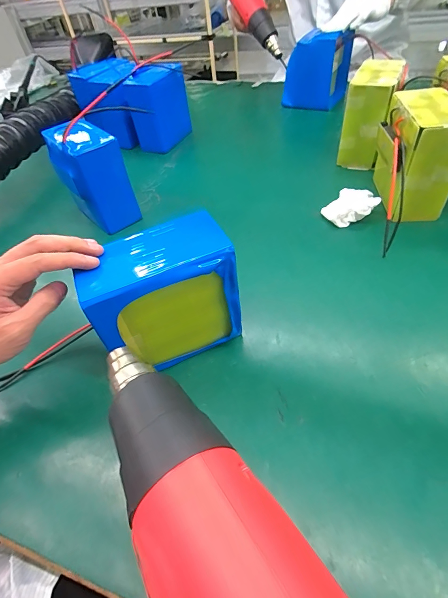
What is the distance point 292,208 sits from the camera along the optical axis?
1.842 ft

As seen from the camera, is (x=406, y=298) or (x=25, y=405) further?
(x=406, y=298)

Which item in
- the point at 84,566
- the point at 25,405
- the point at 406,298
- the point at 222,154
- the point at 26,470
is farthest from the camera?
the point at 222,154

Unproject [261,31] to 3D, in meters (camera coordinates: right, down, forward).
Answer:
(0.102, -0.727, 0.876)

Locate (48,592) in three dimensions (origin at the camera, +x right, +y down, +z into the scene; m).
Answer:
(-0.167, 0.280, 0.307)

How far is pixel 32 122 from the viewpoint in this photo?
69.3 cm

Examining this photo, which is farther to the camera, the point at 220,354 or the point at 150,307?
the point at 220,354

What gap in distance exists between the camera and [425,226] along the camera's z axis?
0.494 meters

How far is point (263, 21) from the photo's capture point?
86.3cm

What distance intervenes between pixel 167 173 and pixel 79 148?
25.6 centimetres

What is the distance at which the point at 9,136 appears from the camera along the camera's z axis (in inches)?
25.55

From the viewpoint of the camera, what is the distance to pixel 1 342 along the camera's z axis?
27.1 centimetres

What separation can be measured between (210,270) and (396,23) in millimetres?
1101

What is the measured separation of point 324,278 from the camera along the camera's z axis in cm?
45.5

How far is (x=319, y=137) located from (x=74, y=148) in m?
0.541

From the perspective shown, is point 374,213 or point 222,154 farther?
point 222,154

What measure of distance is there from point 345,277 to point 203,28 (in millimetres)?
2604

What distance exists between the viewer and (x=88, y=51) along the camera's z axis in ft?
2.966

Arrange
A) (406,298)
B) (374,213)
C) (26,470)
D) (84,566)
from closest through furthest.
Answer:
(84,566)
(26,470)
(406,298)
(374,213)

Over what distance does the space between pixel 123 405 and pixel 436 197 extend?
51.0 cm

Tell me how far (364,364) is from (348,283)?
12.4 centimetres

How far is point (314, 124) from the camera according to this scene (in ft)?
2.581

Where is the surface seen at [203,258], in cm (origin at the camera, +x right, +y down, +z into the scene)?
(-1.8, -3.7, 29.4)
